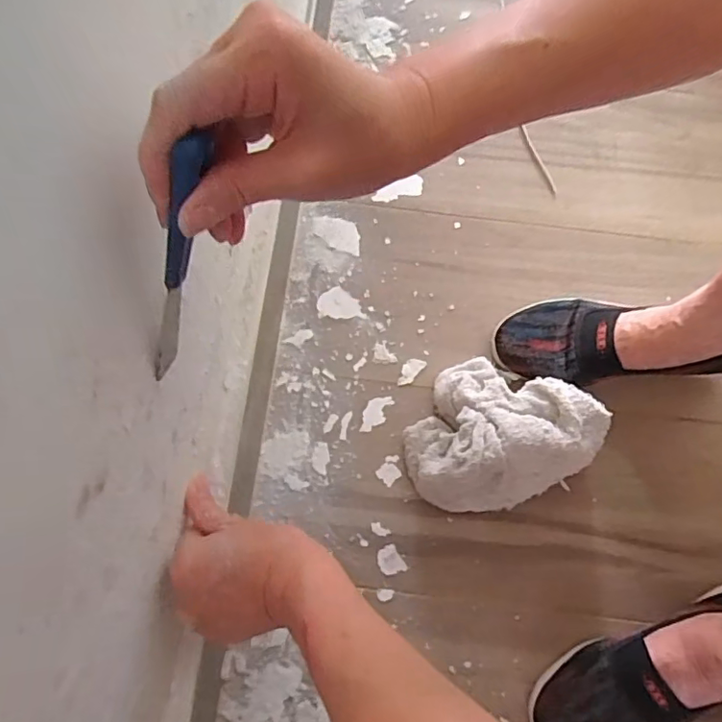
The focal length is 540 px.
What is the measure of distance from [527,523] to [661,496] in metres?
0.140

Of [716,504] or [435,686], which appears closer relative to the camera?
[435,686]

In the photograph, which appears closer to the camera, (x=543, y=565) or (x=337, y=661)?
(x=337, y=661)

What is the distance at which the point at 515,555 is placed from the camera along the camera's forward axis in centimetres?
52.5

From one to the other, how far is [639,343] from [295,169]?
0.387m

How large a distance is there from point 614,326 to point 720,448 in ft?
0.618

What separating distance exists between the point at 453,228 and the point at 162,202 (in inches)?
17.04

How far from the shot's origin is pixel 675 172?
0.631 meters

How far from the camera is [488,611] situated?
51.3 cm

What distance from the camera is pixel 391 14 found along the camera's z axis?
673 mm

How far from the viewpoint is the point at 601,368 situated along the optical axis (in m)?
0.510

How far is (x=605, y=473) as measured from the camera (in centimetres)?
54.6

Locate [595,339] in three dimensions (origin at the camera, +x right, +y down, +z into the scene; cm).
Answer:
(22.3, -2.1, 51.4)

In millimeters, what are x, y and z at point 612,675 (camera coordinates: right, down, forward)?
(214, 268, 461)

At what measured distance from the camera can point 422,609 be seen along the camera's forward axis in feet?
1.680

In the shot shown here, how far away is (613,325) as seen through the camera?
20.16 inches

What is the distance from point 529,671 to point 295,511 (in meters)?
0.262

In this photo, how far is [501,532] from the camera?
529 mm

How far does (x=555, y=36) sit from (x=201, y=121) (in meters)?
0.168

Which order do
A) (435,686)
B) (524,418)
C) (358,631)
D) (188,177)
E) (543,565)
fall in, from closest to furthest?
(188,177) → (435,686) → (358,631) → (524,418) → (543,565)

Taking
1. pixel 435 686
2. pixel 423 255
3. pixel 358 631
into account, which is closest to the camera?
pixel 435 686

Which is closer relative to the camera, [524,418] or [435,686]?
[435,686]

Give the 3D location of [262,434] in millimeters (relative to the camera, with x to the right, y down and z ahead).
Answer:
(-100, 74, 547)
